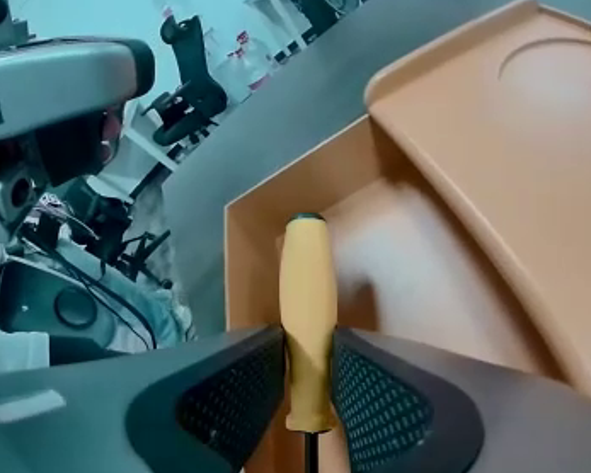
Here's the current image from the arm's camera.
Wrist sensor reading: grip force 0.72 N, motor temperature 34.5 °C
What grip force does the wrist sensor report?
0.72 N
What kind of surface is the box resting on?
A plain grey tabletop
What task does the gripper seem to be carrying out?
Putting a screwdriver in a box or taking it out
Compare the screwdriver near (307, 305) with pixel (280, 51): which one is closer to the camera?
the screwdriver near (307, 305)
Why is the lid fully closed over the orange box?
The lid isn't fully closed; the box is partly open and its inside can be seen.
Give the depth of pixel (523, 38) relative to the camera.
8.7cm
